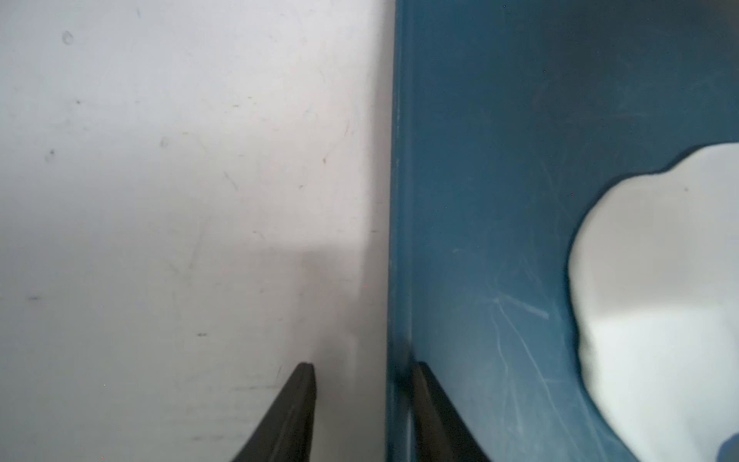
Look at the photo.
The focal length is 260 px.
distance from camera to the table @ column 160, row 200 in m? 0.102 m
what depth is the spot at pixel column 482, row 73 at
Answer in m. 0.108 m
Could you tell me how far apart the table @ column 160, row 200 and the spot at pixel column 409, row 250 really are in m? 0.099 m
